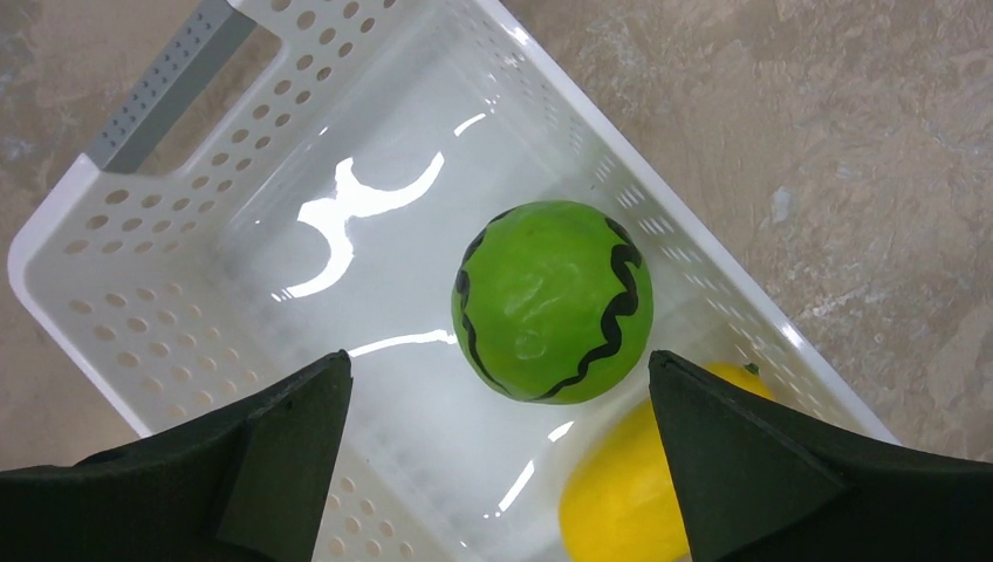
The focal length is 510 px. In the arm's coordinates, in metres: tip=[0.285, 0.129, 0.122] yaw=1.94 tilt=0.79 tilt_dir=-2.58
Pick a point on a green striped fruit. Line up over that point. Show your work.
Green striped fruit: at (553, 283)
Where the gripper would land: (515, 360)
Error right in the picture ≈ 0.014 m
Error up in the picture ≈ 0.027 m
Picture right, in the arm's axes = (cos(yaw), sin(yaw)) = (cos(1.94), sin(1.94)) = (-0.361, 0.933)
Picture up, in the arm's axes = (-sin(yaw), cos(yaw)) = (-0.933, -0.361)
Move = error right · picture right + error up · picture up = 0.014 · (-0.361, 0.933) + 0.027 · (-0.933, -0.361) = (-0.030, 0.003) m
Target = tip + move = (0.285, 0.129) + (-0.030, 0.003) = (0.255, 0.132) m
Distance to move = √((-0.030)² + 0.003²) = 0.030 m
Lined up already (within 0.02 m)? 0.030 ≥ 0.02, so no
